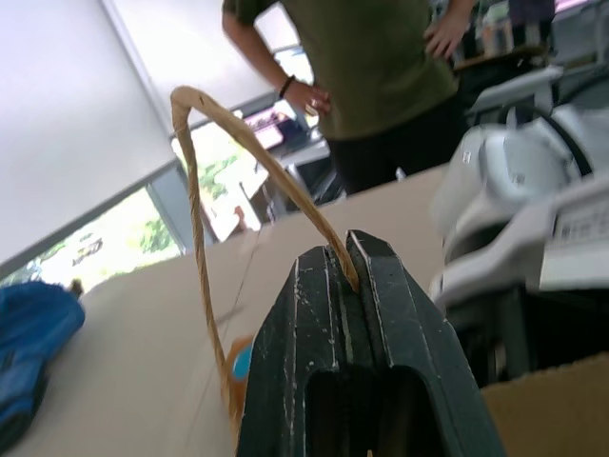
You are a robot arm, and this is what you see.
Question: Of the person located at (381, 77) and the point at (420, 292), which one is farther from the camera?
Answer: The person located at (381, 77).

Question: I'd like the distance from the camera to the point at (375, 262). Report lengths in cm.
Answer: Around 7.5 cm.

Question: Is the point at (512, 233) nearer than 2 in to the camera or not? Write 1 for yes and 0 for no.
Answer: 0

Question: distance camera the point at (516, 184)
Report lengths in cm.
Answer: Around 14.4 cm.

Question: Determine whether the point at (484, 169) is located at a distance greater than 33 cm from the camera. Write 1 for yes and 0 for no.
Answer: 0

